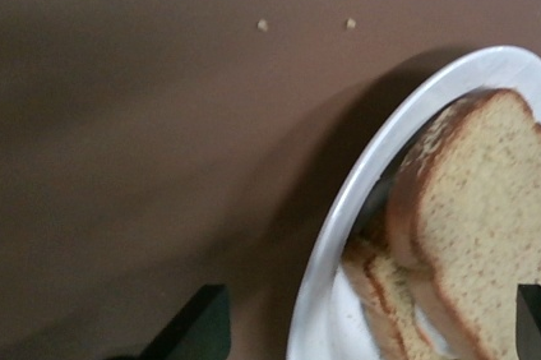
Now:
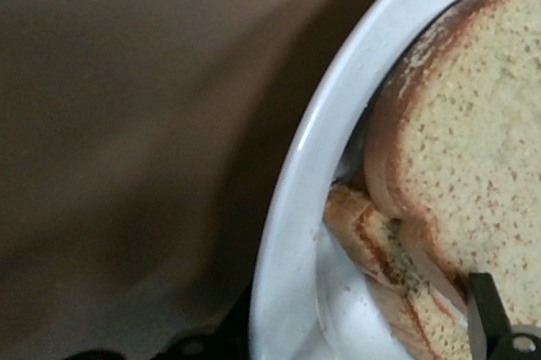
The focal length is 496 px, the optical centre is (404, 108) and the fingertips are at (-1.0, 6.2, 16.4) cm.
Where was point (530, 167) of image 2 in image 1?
[502, 228]
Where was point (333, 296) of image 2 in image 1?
[339, 321]
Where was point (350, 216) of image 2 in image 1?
[360, 259]
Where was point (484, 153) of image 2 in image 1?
[471, 217]
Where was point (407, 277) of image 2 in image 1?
[398, 309]
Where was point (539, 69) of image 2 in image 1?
[508, 155]
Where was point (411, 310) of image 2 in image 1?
[398, 336]
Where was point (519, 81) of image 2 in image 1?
[495, 163]
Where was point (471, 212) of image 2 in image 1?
[464, 261]
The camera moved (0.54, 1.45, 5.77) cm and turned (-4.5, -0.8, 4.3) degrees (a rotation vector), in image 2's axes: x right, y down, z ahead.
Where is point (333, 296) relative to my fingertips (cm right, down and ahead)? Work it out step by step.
In image 1: (339, 321)
Lens distortion: small
With the camera's turn undone = (339, 321) rotated by (4.5, 0.8, -4.3) degrees = (362, 280)
Disparity in x = 362 - 333 = 29 px
Pixels from centre = 362 - 404 = -42 px
Depth = (focal length * move right - pixels from centre * move ahead) / disparity = (496 * 0.54 - (-42) * 5.77) / 29 = (267.84 - (-242.34)) / 29 = 510.18 / 29 = 17.6 cm
Right of the camera = (x - centre x) * depth / focal length = (333 - 404) * 17.6 / 496 = -2.5 cm
Down from the camera = (y - centre y) * depth / focal length = (296 - 108) * 17.6 / 496 = 6.7 cm
From the fingertips = (right, down, depth) - fingertips = (-2.5, 6.7, 17.6) - (-1.0, 6.2, 16.4) = (-1.5, 0.5, 1.2) cm
Between the fingers? maybe
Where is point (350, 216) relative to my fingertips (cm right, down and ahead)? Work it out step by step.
In image 1: (360, 259)
Lens distortion: small
With the camera's turn undone = (360, 259) rotated by (4.5, 0.8, -4.3) degrees = (378, 220)
Disparity in x = 378 - 350 = 28 px
Pixels from centre = 378 - 404 = -26 px
Depth = (focal length * move right - pixels from centre * move ahead) / disparity = (496 * 0.54 - (-26) * 5.77) / 28 = (267.84 - (-150.02)) / 28 = 417.86 / 28 = 14.9 cm
Right of the camera = (x - centre x) * depth / focal length = (350 - 404) * 14.9 / 496 = -1.6 cm
Down from the camera = (y - centre y) * depth / focal length = (216 - 108) * 14.9 / 496 = 3.2 cm
From the fingertips = (right, down, depth) - fingertips = (-1.6, 3.2, 14.9) - (-1.0, 6.2, 16.4) = (-0.6, -3.0, -1.5) cm
Between the fingers? no
